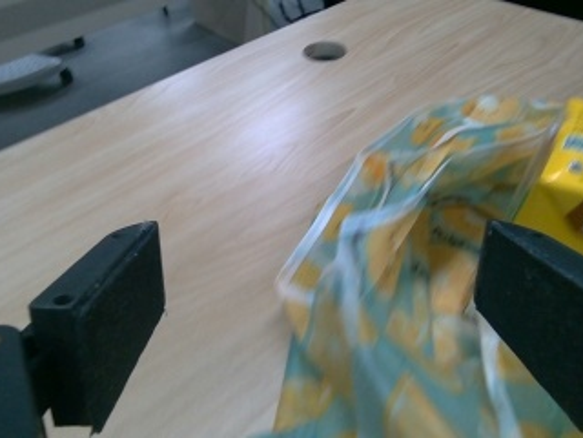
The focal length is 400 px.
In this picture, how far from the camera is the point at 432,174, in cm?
Around 22.5 centimeters.

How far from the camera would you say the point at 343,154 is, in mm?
Around 330 millimeters.

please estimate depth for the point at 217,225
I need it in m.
Around 0.285 meters.

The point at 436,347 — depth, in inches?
Around 8.5 inches.

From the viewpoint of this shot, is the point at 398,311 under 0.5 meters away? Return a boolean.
True

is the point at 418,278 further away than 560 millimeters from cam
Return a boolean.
False

